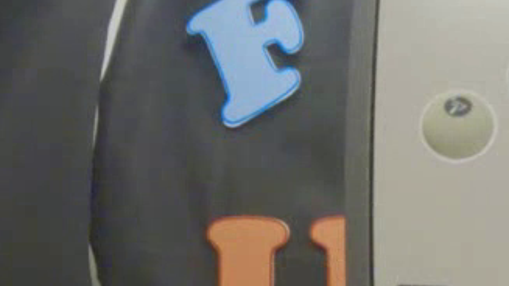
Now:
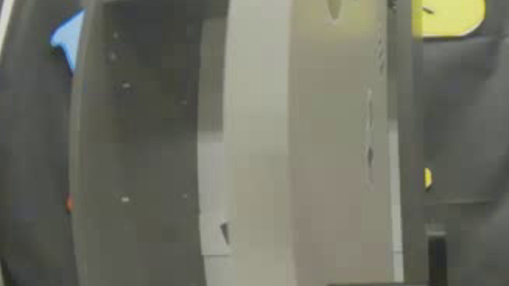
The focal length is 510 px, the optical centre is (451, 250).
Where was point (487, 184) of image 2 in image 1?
out of view
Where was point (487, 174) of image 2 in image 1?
out of view
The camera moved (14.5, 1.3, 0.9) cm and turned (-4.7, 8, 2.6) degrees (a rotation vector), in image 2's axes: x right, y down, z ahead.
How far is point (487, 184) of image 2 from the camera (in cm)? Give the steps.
Same point in image 1: out of view, so can't triangulate
Estimated depth ≈ 98.9 cm
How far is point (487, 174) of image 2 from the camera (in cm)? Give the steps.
Same point in image 1: out of view, so can't triangulate
Estimated depth ≈ 98.7 cm
